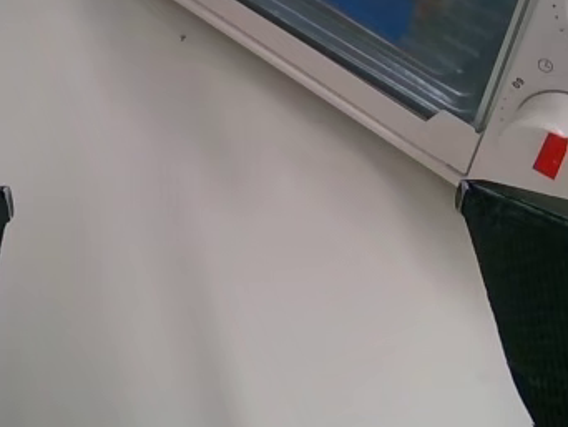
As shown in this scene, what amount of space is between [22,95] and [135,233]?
0.400ft

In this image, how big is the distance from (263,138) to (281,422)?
0.473 feet

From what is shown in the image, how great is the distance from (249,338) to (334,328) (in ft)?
0.118

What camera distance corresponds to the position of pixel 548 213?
86 millimetres

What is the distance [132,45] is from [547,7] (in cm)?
24.6

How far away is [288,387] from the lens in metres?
0.275

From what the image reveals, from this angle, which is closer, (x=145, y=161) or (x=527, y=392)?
(x=527, y=392)

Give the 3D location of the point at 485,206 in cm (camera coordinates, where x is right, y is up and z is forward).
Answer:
(3.0, 0.1, 10.1)

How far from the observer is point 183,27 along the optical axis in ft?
1.295

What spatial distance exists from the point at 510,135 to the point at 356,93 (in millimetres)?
87

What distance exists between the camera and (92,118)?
35.4cm

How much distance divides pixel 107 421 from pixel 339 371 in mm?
96

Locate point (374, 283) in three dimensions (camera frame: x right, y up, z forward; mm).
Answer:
(39, -30, 300)

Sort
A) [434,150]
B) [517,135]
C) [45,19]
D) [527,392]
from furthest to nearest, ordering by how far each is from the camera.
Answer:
[45,19], [434,150], [517,135], [527,392]

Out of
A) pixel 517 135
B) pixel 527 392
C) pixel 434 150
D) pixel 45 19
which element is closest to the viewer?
pixel 527 392

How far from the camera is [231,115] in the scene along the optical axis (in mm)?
355

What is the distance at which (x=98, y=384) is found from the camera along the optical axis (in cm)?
27.4

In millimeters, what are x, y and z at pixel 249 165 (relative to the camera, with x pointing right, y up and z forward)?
(-18, 25, 336)

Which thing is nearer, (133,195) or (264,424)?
(264,424)

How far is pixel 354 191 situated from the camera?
32.6cm

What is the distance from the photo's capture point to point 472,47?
0.259 meters

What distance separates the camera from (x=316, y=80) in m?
0.330
